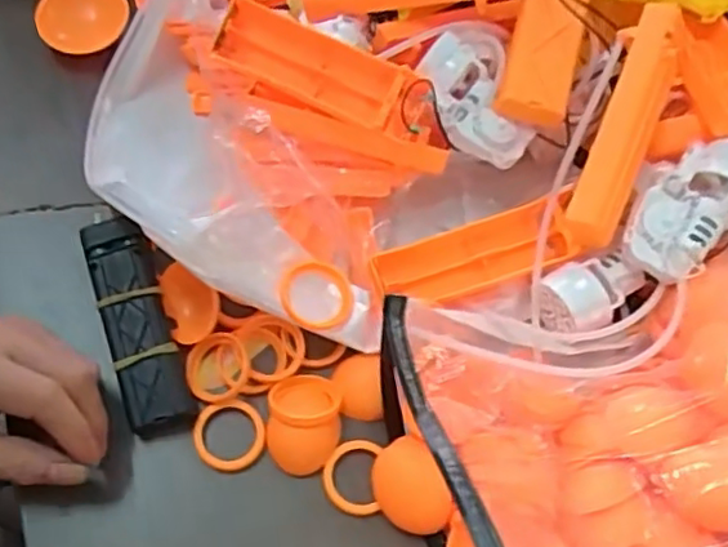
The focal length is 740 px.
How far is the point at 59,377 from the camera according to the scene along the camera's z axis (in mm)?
311

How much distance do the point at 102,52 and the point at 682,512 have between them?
38.9 cm

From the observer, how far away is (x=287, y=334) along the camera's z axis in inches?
14.78

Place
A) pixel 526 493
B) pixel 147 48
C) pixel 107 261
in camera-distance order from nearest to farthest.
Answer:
pixel 526 493
pixel 107 261
pixel 147 48

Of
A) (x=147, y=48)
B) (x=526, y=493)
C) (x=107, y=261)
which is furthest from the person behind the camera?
(x=147, y=48)

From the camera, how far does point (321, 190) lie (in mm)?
394

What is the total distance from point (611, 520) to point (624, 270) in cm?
12.1

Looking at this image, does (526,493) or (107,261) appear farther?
(107,261)

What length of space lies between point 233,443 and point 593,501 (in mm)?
165

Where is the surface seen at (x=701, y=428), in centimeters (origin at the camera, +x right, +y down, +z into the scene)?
(15.0, 7.0, 34.7)

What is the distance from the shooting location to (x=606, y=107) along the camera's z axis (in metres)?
0.370

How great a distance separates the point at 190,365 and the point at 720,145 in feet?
0.899

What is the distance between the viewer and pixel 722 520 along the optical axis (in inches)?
12.67

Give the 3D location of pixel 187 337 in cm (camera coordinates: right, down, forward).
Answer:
(-9.1, 3.3, 37.2)

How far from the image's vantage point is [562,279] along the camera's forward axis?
374 millimetres

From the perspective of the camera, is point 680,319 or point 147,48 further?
point 147,48

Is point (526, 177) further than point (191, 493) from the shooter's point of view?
Yes

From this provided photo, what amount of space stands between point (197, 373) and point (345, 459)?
8.7 cm

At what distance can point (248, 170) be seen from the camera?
14.76 inches

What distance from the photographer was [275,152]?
38.0 centimetres

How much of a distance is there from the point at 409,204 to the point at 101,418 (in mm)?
198

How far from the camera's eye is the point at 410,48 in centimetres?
40.1

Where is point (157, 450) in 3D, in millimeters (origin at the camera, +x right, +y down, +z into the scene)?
(-102, 88, 355)
